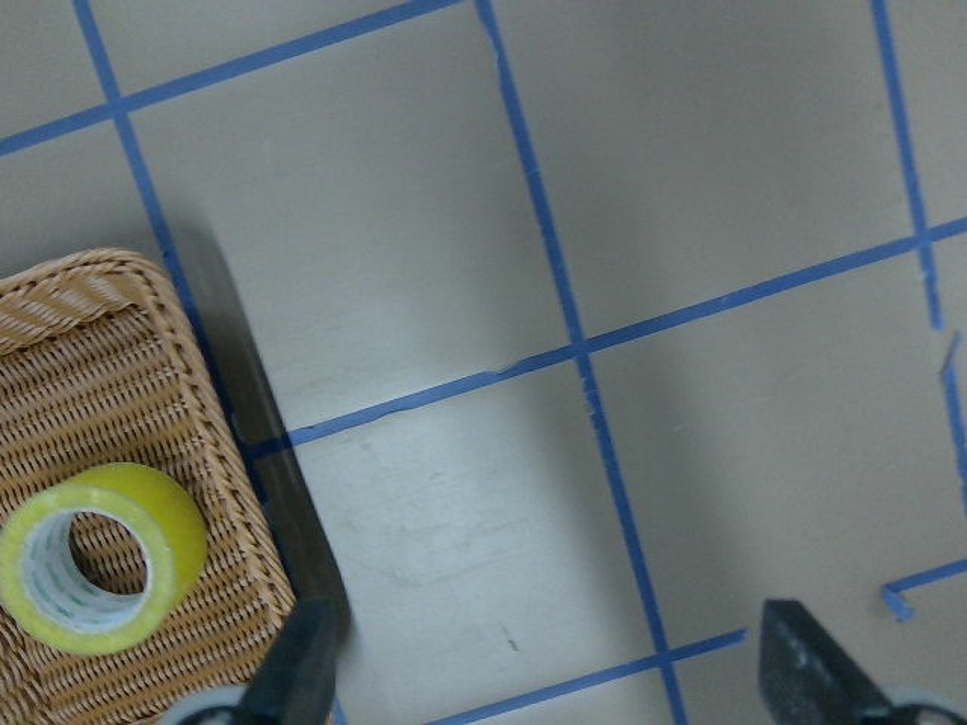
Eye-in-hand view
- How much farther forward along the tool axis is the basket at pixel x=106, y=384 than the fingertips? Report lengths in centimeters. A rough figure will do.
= 31
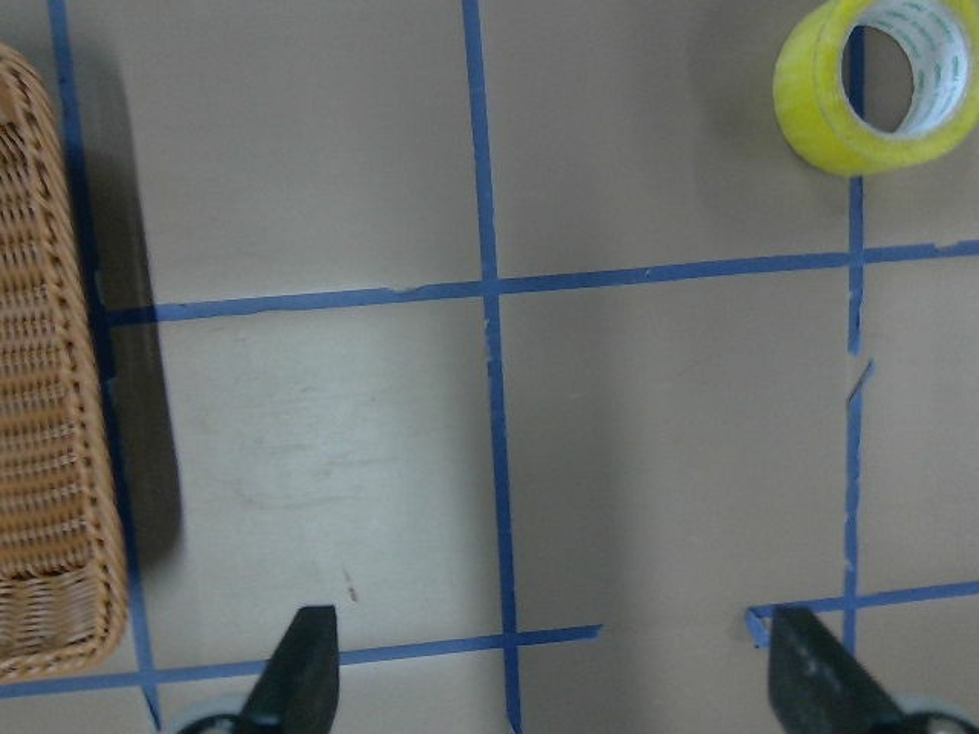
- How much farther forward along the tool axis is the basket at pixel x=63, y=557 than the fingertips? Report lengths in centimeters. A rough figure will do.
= 25
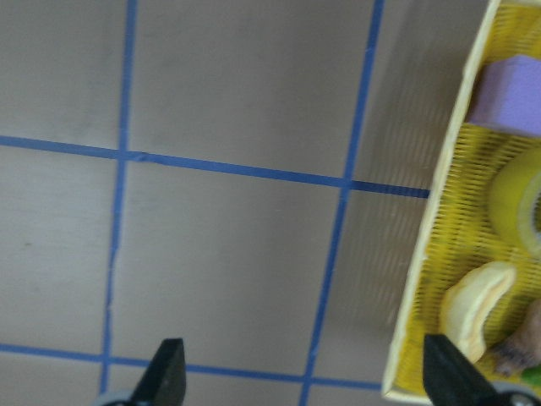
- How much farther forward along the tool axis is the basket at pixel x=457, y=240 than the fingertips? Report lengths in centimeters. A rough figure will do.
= 27
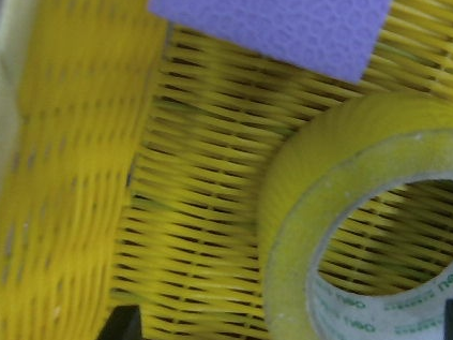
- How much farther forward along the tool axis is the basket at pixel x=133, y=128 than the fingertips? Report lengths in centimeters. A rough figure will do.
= 4
